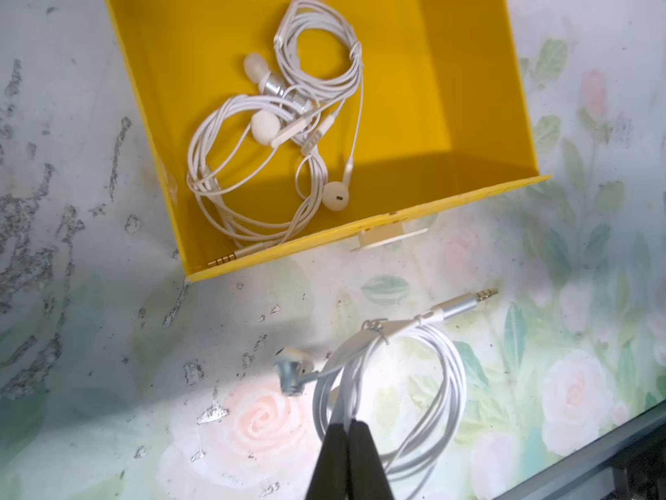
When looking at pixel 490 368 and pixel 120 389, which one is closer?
pixel 120 389

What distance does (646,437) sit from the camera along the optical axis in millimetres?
254

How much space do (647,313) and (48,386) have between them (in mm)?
482

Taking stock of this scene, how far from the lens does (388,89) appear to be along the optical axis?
7.62 inches

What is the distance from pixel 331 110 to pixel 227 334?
0.134 metres

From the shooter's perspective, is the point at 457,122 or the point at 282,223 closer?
the point at 282,223

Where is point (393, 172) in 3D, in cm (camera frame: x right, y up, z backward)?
(4.1, 4.8, -19.0)

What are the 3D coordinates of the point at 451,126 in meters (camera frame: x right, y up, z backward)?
(0.085, 0.082, -0.202)

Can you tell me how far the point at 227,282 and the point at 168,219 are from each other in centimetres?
4.3

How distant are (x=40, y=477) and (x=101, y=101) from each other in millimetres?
168

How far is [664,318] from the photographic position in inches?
11.06

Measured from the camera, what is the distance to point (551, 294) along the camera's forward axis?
0.759ft

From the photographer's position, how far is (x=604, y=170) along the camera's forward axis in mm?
265

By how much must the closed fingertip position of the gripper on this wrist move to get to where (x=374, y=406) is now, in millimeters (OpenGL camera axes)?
(22, -40, -85)

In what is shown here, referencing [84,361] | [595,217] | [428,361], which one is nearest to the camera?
[84,361]

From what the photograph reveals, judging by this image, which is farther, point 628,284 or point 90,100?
point 628,284

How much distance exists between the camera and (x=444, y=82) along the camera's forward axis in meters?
0.198

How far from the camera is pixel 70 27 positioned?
149 millimetres

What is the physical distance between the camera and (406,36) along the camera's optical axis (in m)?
0.201

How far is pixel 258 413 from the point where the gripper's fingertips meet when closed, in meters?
0.086

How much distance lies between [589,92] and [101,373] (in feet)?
1.407

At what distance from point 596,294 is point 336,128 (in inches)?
10.99

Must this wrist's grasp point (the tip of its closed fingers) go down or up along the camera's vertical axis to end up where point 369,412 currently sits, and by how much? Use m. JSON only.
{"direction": "down", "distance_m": 0.043}

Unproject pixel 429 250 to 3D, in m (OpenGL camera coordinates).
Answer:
(0.070, -0.001, -0.198)

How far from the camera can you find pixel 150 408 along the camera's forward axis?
143mm

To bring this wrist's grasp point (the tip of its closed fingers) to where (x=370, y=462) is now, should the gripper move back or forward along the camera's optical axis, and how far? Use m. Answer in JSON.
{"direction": "back", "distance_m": 0.024}

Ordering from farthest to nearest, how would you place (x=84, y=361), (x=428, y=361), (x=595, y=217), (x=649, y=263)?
(x=649, y=263) > (x=595, y=217) > (x=428, y=361) > (x=84, y=361)
